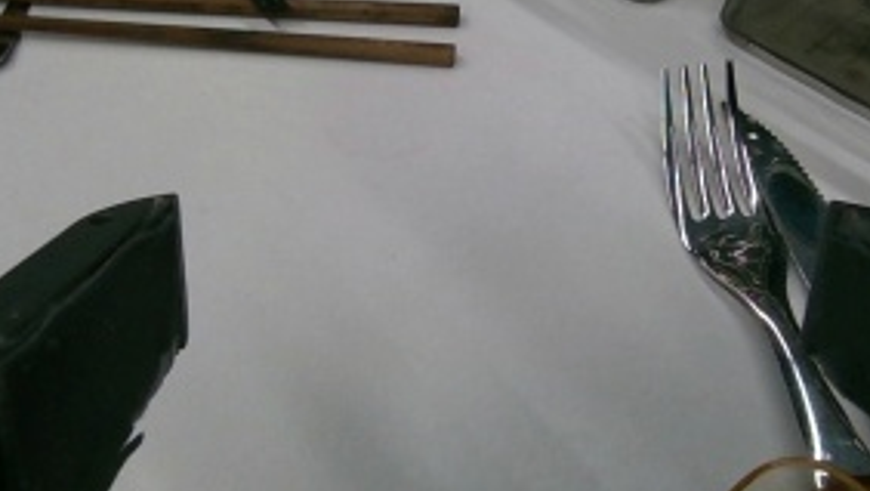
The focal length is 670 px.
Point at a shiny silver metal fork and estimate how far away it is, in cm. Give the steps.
Location: (732, 239)
Edges: (678, 77), (816, 454)
Apparent size = sqrt((816 - 678)^2 + (454 - 77)^2) = 401 px
Actual size ≈ 9.9 cm
Distance = focal length * actual size / apparent size = 670 * 9.9 / 401 = 16.5 cm
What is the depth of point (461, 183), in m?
0.183
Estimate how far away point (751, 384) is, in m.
0.143
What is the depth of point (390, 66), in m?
0.216
